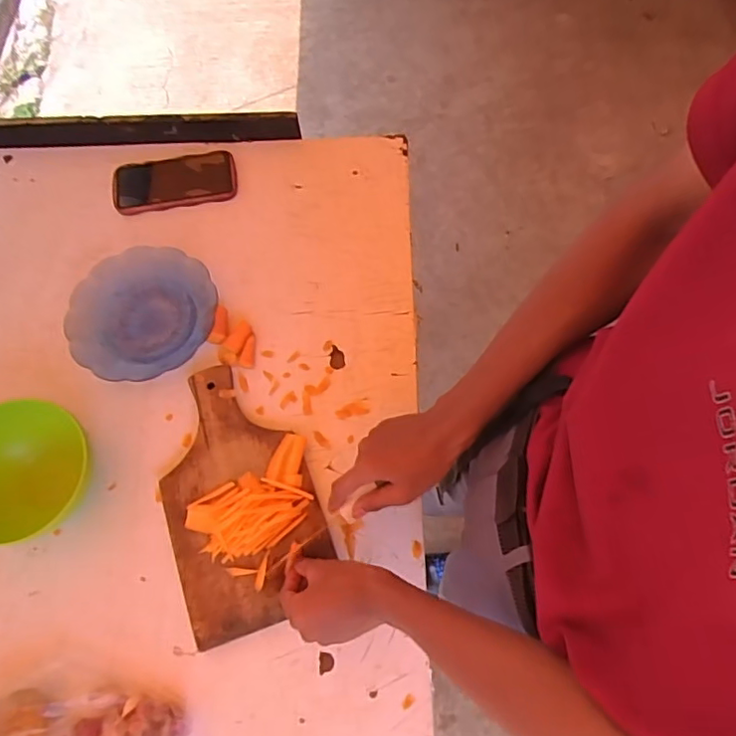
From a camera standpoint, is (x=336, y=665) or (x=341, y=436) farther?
(x=341, y=436)

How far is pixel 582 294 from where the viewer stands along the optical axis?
0.422 metres

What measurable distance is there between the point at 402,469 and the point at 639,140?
5.244 feet

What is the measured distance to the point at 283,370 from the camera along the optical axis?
68.5cm

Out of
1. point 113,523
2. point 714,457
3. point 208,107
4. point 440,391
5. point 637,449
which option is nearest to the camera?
point 714,457

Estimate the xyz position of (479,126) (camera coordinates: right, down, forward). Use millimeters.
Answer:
(349, -752, 1743)

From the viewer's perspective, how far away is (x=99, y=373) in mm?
661

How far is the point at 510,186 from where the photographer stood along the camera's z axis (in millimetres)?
1610

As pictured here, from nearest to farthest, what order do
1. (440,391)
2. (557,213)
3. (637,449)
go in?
(637,449) < (440,391) < (557,213)

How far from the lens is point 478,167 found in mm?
1647

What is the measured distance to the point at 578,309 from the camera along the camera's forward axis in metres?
0.427

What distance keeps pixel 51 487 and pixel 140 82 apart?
1.704 meters

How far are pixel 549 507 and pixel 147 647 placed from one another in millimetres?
452

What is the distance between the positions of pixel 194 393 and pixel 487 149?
133.4 centimetres

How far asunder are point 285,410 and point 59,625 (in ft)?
1.074

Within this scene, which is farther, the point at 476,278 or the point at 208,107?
the point at 208,107

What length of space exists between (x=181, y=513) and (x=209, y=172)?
1.535 ft

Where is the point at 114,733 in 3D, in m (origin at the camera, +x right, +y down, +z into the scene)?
(-0.243, 0.351, 0.537)

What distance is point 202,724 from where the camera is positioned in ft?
1.789

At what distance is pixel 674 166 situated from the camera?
62.81 inches

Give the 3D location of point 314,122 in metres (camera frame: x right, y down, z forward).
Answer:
(-0.169, -0.777, 1.770)

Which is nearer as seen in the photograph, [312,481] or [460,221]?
[312,481]

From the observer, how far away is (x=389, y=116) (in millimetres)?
1755
